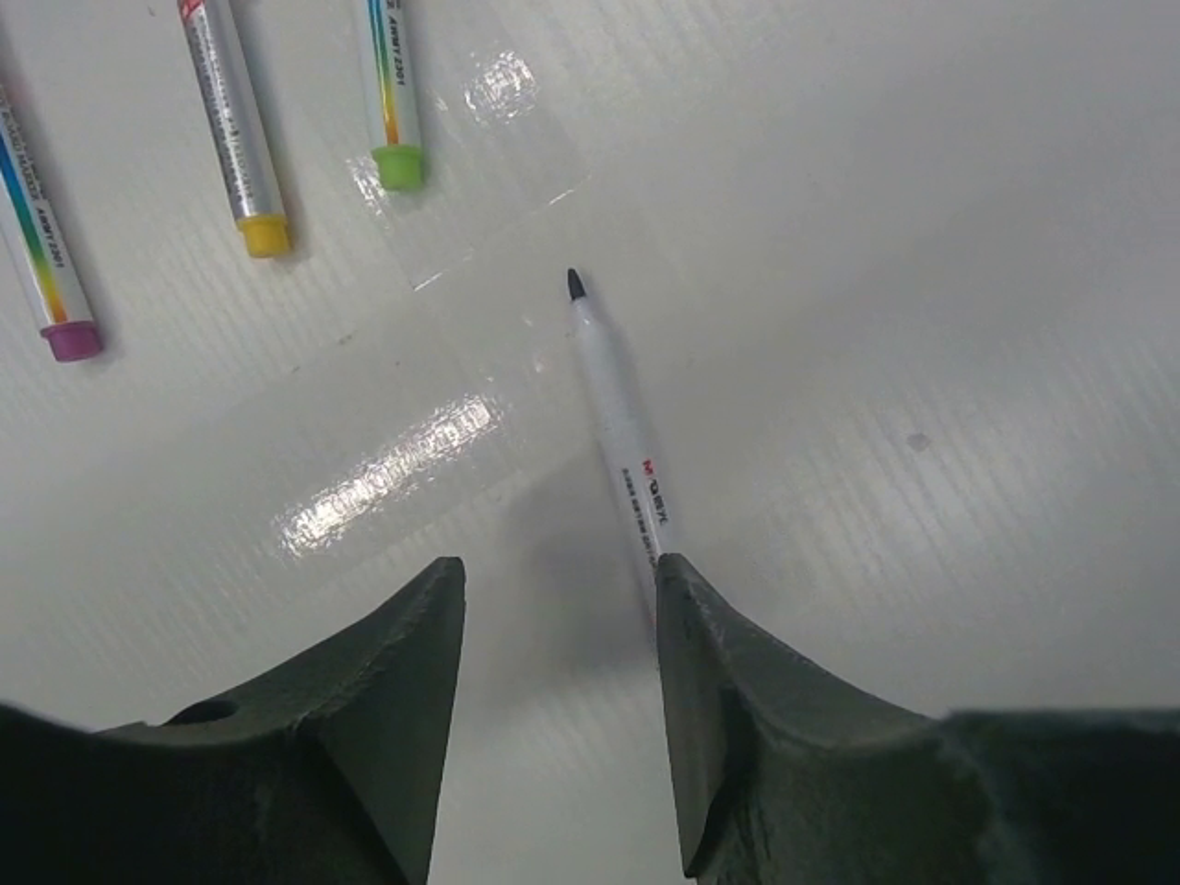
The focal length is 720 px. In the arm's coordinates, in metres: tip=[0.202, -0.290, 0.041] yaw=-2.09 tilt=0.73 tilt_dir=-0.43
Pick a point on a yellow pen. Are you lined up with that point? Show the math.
Yellow pen: at (235, 131)
Spot straight below the gripper: (571, 542)
Gap right in the picture ≈ -0.072 m
Gap up in the picture ≈ 0.091 m
Picture right, in the arm's axes = (cos(yaw), sin(yaw)) = (cos(-2.09), sin(-2.09)) = (-0.496, -0.868)
Picture up, in the arm's axes = (-sin(yaw), cos(yaw)) = (0.868, -0.496)
Move = gap right × picture right + gap up × picture up = -0.072 × (-0.496, -0.868) + 0.091 × (0.868, -0.496) = (0.115, 0.017) m
New position = tip + move = (0.202, -0.290) + (0.115, 0.017) = (0.317, -0.273) m
Distance to move = √(0.115² + 0.017²) = 0.116 m
Lined up (within 0.02 m)? 0.116 ≥ 0.02, so no
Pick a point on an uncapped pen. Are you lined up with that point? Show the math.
Uncapped pen: at (618, 423)
Spot straight below the gripper: (571, 542)
Gap right in the picture ≈ 0.011 m
Gap up in the picture ≈ 0.028 m
Picture right, in the arm's axes = (cos(yaw), sin(yaw)) = (cos(-2.09), sin(-2.09)) = (-0.496, -0.868)
Picture up, in the arm's axes = (-sin(yaw), cos(yaw)) = (0.868, -0.496)
Move = gap right × picture right + gap up × picture up = 0.011 × (-0.496, -0.868) + 0.028 × (0.868, -0.496) = (0.019, -0.023) m
New position = tip + move = (0.202, -0.290) + (0.019, -0.023) = (0.221, -0.313) m
Distance to move = √(0.019² + (-0.023)²) = 0.030 m
Lined up (within 0.02 m)? 0.030 ≥ 0.02, so no
